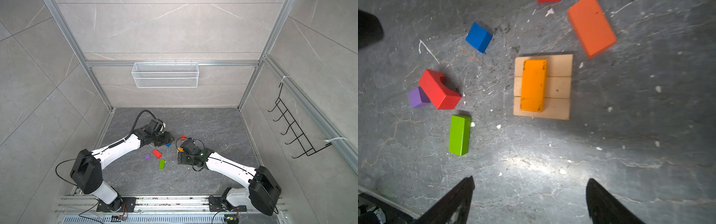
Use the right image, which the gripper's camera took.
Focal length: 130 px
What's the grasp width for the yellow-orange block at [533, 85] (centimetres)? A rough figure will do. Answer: 3
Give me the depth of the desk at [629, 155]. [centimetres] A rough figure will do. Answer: 15
